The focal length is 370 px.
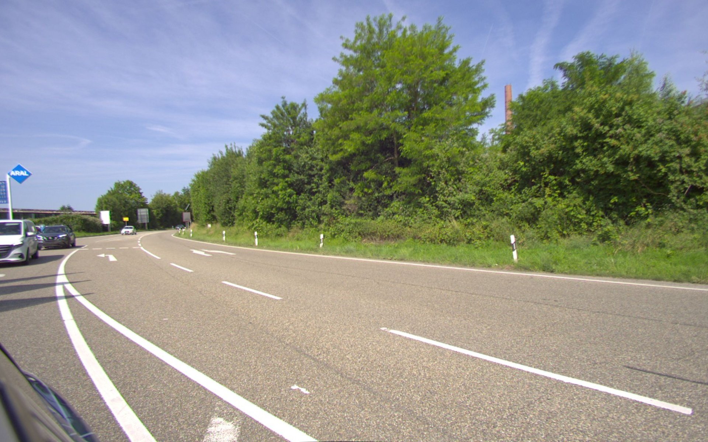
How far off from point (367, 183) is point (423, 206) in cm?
409

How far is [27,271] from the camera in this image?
12.8m

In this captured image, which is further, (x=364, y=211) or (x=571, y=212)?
(x=364, y=211)

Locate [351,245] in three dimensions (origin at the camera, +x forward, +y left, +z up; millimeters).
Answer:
(19498, -181, -1333)

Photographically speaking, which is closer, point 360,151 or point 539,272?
point 539,272

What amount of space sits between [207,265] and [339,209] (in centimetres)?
1002

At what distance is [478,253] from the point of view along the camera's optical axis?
42.8 feet

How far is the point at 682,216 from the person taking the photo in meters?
11.1

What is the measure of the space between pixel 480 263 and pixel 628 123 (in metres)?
6.90

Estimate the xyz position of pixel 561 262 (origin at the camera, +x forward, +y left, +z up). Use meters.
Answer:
(11.19, -6.46, -1.27)

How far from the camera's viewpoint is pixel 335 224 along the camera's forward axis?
22.8 m

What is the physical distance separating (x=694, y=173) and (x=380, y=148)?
14456 mm

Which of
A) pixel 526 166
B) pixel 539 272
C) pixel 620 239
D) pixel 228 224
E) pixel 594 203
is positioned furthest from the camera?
pixel 228 224

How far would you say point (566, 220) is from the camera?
45.0 feet

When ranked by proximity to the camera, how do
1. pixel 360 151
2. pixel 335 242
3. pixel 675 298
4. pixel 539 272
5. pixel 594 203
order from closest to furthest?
pixel 675 298
pixel 539 272
pixel 594 203
pixel 335 242
pixel 360 151

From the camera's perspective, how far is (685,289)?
7661 millimetres

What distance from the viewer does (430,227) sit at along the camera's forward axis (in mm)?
17563

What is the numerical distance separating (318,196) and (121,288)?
1619 centimetres

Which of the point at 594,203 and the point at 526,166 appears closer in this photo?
the point at 594,203

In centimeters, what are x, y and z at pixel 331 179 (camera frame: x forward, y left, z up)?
(2416, 112, 256)

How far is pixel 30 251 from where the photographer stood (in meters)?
15.9

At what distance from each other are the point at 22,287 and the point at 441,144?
667 inches

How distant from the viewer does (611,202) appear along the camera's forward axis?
13048mm
